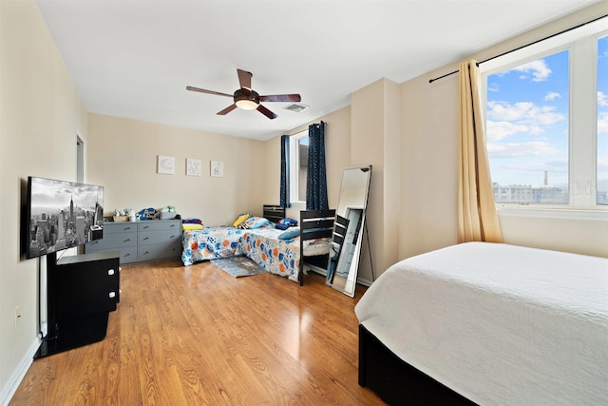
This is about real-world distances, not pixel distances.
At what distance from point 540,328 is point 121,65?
12.6 feet

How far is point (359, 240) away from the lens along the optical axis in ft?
9.82

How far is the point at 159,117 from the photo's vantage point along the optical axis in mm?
4348

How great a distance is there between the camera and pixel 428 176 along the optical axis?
9.17 ft

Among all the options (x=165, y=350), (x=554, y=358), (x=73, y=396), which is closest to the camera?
(x=554, y=358)

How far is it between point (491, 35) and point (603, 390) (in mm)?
2625

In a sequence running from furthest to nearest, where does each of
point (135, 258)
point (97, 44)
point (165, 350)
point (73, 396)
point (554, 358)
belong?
point (135, 258) > point (97, 44) > point (165, 350) > point (73, 396) > point (554, 358)

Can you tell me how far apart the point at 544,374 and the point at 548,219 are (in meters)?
1.72

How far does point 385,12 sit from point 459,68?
1.07m

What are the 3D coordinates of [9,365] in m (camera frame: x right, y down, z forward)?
(-1.70, 0.94, 1.43)

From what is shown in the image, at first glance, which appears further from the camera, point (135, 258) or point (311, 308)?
point (135, 258)

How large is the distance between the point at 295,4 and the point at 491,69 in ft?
6.58

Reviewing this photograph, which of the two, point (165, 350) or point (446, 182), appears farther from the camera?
point (446, 182)

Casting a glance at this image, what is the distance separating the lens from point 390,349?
129 centimetres

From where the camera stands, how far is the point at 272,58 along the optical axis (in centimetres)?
254

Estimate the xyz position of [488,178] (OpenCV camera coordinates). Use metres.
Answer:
(1.69, -0.23, 2.26)

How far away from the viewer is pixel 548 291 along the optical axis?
1015mm

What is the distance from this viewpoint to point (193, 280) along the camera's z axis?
130 inches

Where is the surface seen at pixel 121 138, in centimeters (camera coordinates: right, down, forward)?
(-324, -114, 438)

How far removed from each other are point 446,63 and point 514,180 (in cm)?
139

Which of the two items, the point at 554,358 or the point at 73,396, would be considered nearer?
the point at 554,358

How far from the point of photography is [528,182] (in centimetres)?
225

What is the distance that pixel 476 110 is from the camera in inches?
91.6
